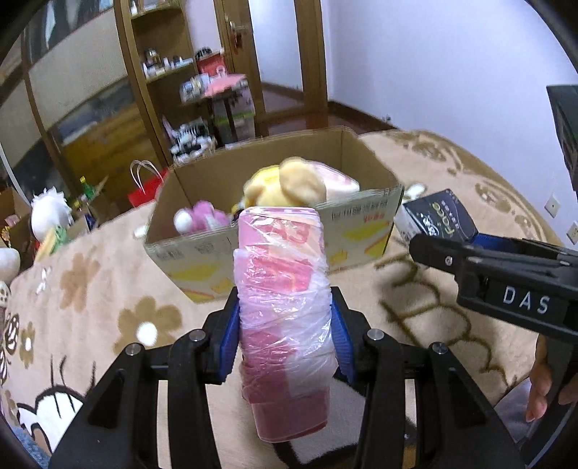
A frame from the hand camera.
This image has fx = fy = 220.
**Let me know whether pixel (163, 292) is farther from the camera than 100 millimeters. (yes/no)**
Yes

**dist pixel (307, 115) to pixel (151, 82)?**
~1434 millimeters

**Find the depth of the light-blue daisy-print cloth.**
This photo doesn't show any light-blue daisy-print cloth.

